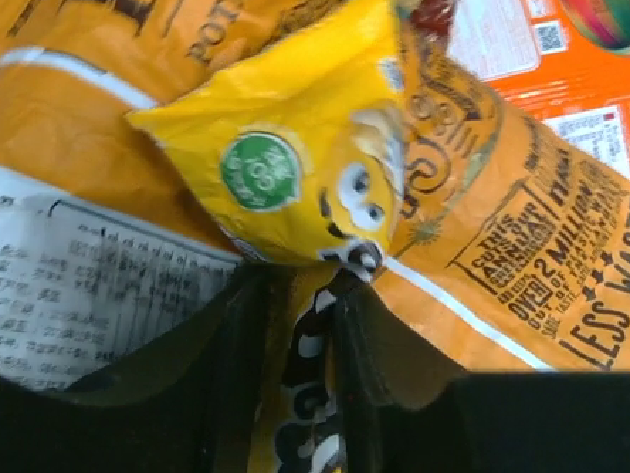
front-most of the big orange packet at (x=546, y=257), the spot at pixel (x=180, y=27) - the spot at pixel (x=180, y=27)
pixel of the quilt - quilt not visible
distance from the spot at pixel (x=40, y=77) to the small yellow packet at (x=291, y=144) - 4.9cm
